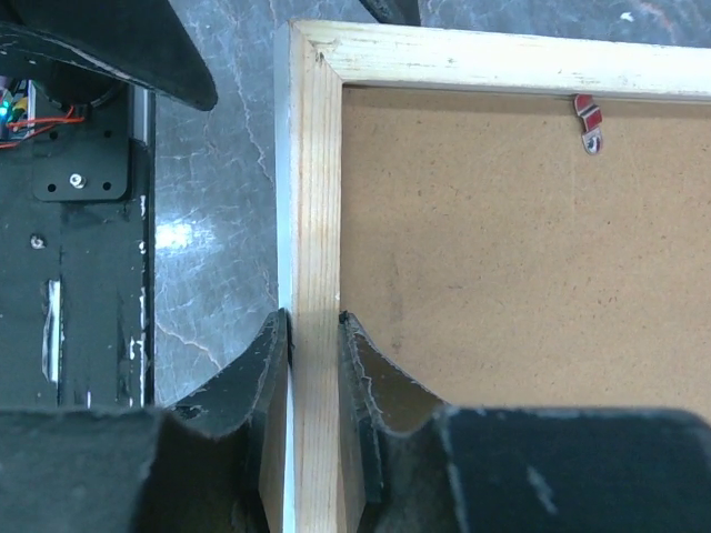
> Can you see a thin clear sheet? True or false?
False.
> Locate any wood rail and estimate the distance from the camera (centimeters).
(311, 200), 13.3 centimeters
